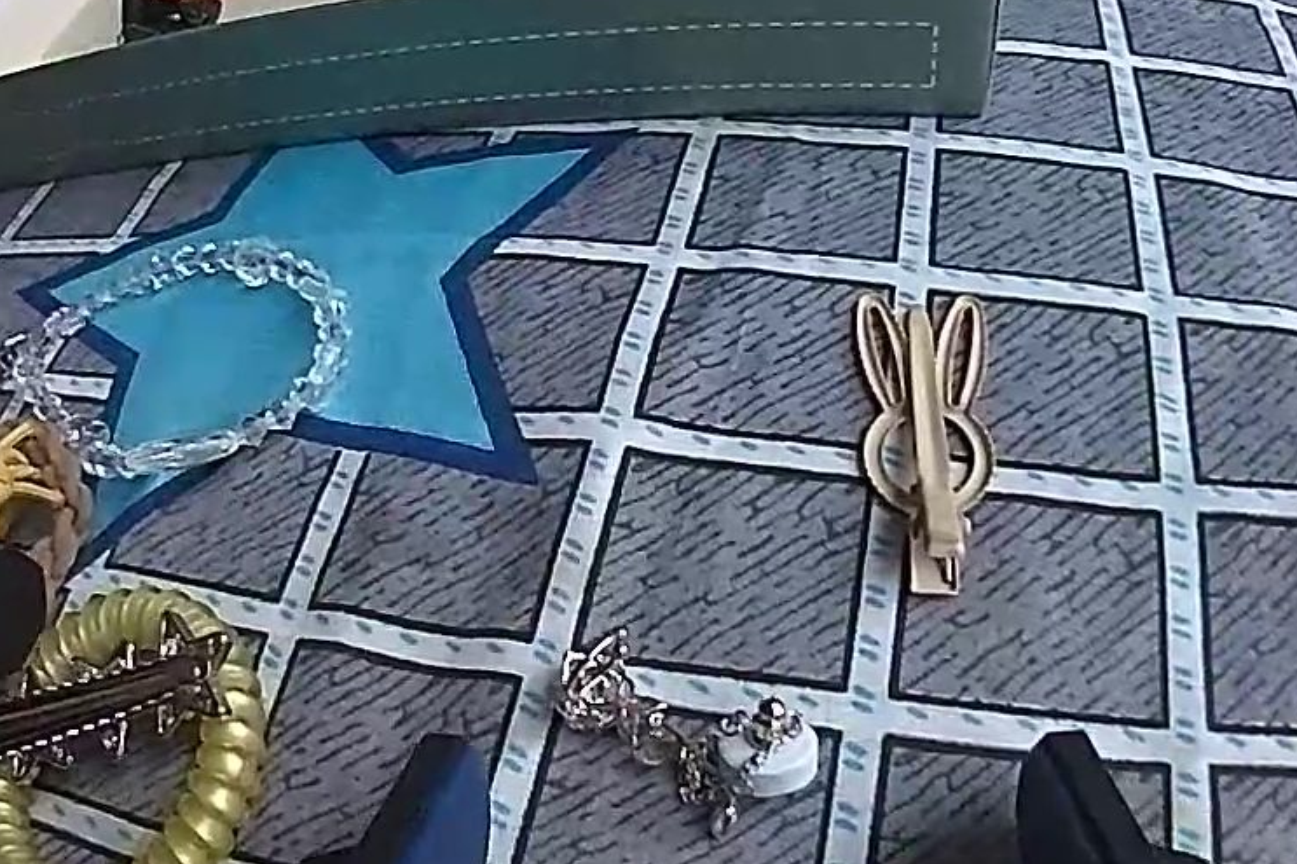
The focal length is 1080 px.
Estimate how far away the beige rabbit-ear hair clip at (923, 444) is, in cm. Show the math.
Actual span ≈ 2.0 cm
Endpoints: (859, 448), (990, 440)
Apparent span = √((990 - 859)² + (448 - 440)²) = 131 px
Distance = focal length × actual span / apparent span = 1080 × 2.0 / 131 = 16.5 cm
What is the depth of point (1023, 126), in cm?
20.3
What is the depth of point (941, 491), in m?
0.147
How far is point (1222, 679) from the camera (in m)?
0.134
